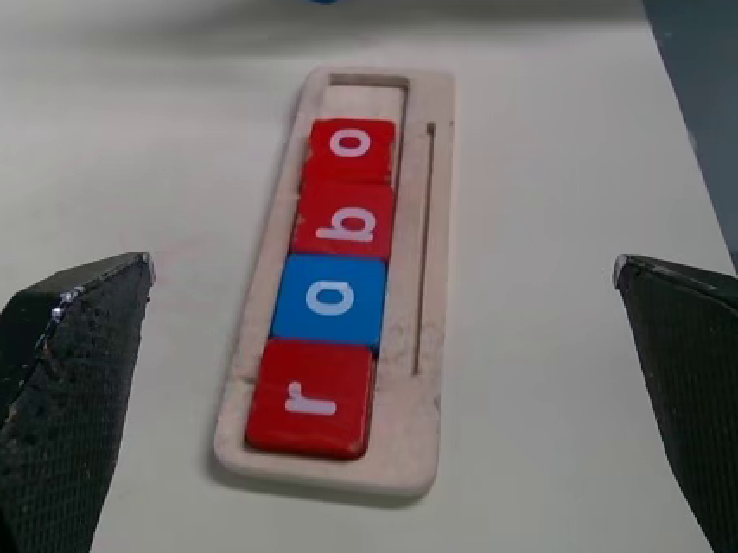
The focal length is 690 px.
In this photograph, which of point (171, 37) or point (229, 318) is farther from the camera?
point (171, 37)

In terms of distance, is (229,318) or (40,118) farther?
(40,118)

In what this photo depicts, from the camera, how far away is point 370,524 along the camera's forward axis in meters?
0.17

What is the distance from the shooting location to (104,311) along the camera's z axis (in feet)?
0.27

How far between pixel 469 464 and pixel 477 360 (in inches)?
1.24

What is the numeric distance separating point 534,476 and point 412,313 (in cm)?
5.6

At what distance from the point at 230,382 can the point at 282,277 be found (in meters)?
0.04

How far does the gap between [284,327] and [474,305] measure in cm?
5.9

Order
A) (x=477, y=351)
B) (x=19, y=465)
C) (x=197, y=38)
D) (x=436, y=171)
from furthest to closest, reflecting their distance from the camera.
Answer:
(x=197, y=38), (x=436, y=171), (x=477, y=351), (x=19, y=465)

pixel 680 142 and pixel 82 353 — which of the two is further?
pixel 680 142

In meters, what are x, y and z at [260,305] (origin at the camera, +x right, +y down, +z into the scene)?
(-0.033, 0.009, 0.207)

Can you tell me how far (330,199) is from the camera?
0.740 feet

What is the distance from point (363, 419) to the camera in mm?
181

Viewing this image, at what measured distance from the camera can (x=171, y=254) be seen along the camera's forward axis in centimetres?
22.2

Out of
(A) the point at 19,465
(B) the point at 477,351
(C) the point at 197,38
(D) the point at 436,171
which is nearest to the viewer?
(A) the point at 19,465

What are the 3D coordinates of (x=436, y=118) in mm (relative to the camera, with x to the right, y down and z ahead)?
(25, -61, 260)

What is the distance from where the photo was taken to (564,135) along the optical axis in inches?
10.27

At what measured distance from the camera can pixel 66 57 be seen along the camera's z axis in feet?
0.93

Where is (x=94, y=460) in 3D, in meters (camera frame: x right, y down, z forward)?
(-0.032, 0.021, 0.078)

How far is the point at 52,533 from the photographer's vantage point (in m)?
0.07

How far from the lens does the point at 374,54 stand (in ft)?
0.94

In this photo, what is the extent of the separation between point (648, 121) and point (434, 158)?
0.09 m
